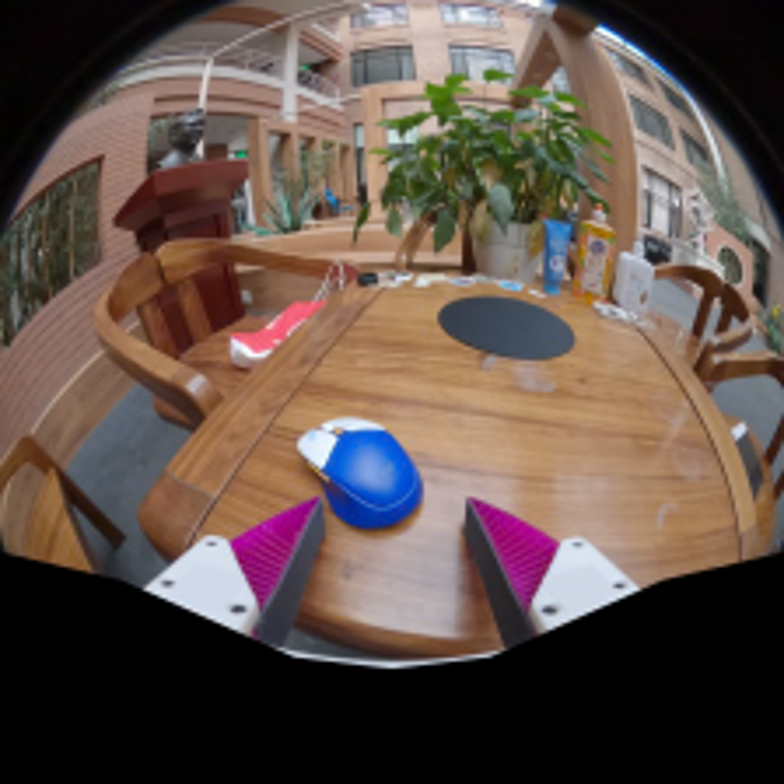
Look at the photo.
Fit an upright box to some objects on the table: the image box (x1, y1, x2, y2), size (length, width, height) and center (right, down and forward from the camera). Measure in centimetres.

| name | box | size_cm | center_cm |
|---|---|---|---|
| blue and white mouse | [298, 416, 424, 528] | [9.4, 5.8, 3.7] | [-2.4, 5.5, 21.2] |

